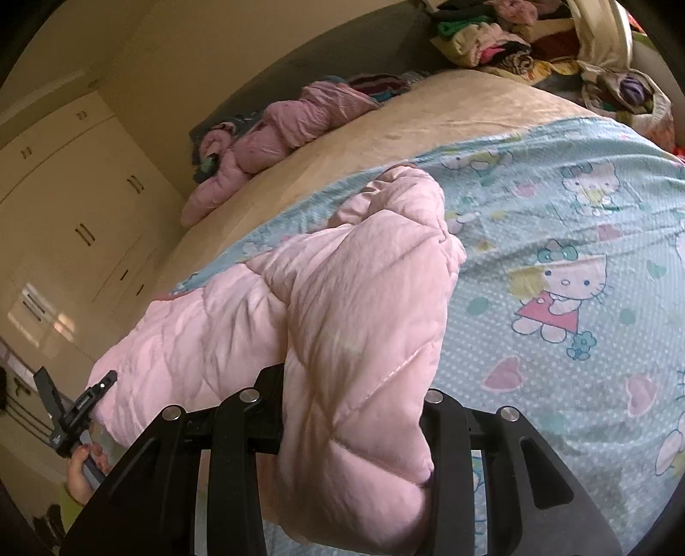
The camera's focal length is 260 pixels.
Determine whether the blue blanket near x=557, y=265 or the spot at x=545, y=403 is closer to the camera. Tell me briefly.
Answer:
Looks like the spot at x=545, y=403.
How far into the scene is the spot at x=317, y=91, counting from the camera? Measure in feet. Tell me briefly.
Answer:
The depth is 3.2 ft.
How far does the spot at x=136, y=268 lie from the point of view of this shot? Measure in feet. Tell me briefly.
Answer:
I'd say 6.0 ft.
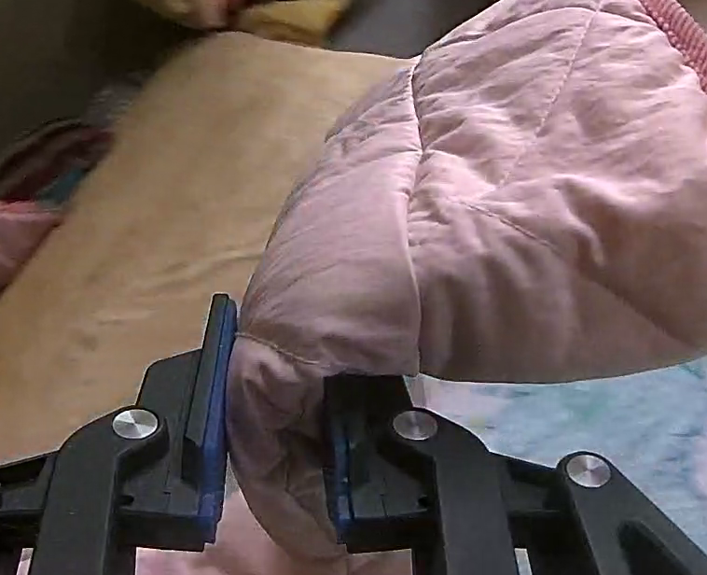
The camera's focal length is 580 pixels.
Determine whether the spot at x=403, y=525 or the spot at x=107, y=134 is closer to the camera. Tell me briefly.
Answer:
Looks like the spot at x=403, y=525.
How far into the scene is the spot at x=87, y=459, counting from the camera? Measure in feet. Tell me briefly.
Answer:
The depth is 0.2 ft.
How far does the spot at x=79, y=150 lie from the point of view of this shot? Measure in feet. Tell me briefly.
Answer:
I'd say 4.0 ft.
